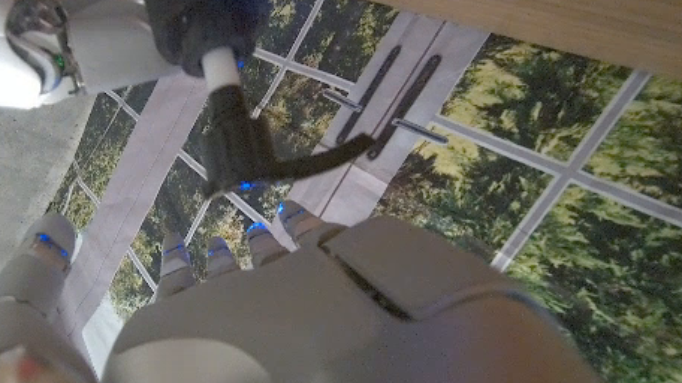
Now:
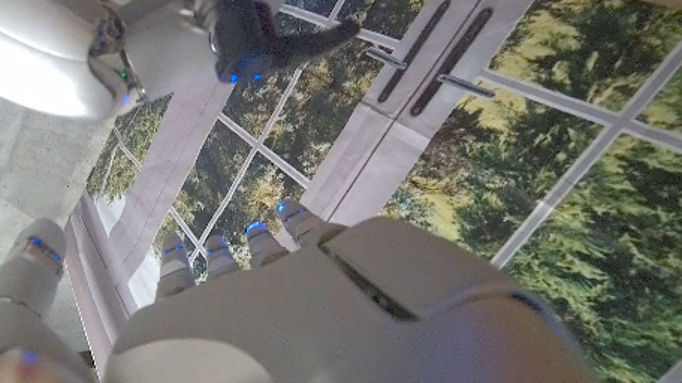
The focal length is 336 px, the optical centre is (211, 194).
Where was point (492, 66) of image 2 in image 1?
[444, 112]
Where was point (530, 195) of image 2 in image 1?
[488, 245]
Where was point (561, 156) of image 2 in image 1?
[515, 205]
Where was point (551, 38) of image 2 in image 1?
[497, 86]
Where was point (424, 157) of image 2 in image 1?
[382, 202]
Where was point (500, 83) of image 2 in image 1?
[452, 129]
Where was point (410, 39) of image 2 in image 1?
[364, 82]
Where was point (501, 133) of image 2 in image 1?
[456, 180]
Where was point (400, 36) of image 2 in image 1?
[354, 79]
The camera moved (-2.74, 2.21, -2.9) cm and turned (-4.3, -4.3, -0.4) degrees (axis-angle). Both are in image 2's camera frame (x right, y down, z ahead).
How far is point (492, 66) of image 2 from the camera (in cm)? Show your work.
In image 1: (444, 112)
Lens distortion: small, but non-square pixels can throw off triangulation
Depth ≈ 36.5 cm
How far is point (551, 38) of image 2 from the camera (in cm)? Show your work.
In image 1: (497, 86)
Lens distortion: small, but non-square pixels can throw off triangulation
Depth ≈ 33.8 cm
